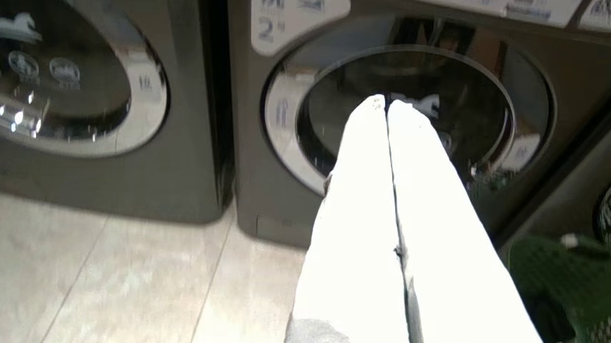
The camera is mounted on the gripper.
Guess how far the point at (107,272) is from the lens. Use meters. 1.29 m
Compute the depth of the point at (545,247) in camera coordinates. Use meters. 1.11 m
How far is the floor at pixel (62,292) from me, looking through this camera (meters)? 1.26 m
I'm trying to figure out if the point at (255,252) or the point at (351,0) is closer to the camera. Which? the point at (351,0)
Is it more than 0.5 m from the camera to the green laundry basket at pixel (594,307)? yep
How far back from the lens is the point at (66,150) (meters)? 1.12 m
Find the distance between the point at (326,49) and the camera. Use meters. 0.76 m
